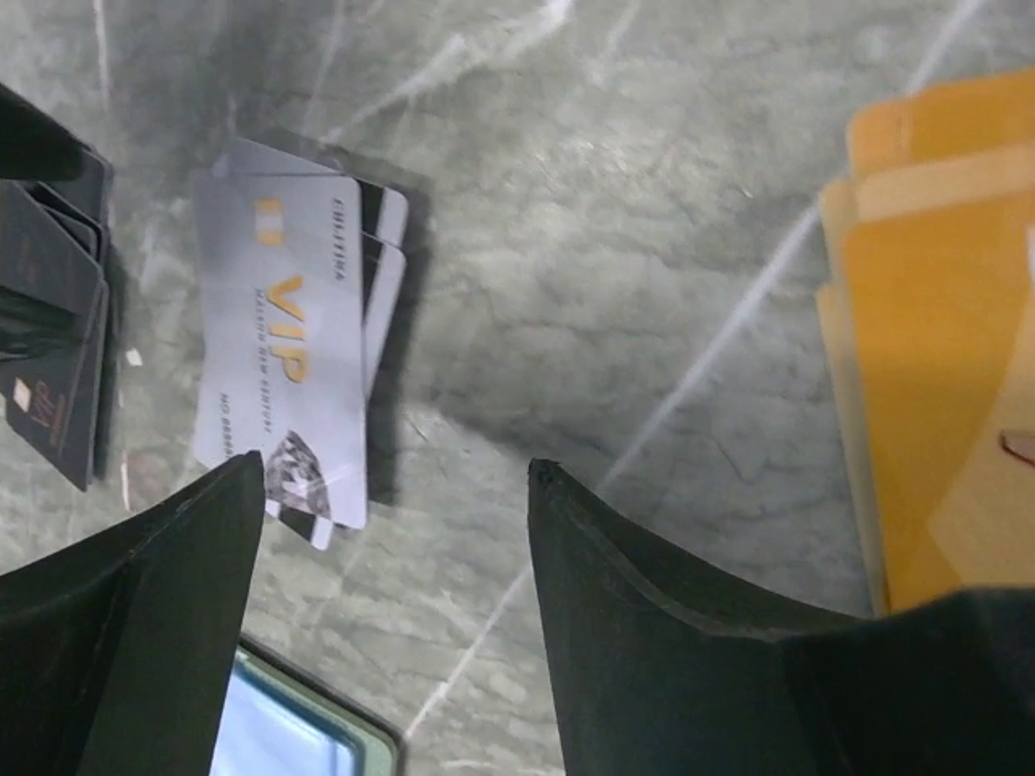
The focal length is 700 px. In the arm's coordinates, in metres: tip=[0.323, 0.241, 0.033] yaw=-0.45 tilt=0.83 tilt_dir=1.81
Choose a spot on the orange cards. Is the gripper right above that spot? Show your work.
Orange cards: pixel (966, 324)
Spot straight below the gripper: (449, 443)
Error right in the image: about 0.093 m
Error up in the image: about 0.039 m
Image right, in the arm's axes = (cos(yaw), sin(yaw)) = (cos(-0.45), sin(-0.45)) = (0.900, -0.435)
Image up, in the arm's axes = (-sin(yaw), cos(yaw)) = (0.435, 0.900)
Move = error right * image right + error up * image up = 0.093 * (0.900, -0.435) + 0.039 * (0.435, 0.900) = (0.101, -0.005) m
Target = tip + move = (0.323, 0.241) + (0.101, -0.005) = (0.424, 0.236) m
Distance to move = sqrt(0.101^2 + (-0.005)^2) = 0.101 m
Lined up (within 0.02 m)? 0.101 >= 0.02, so no
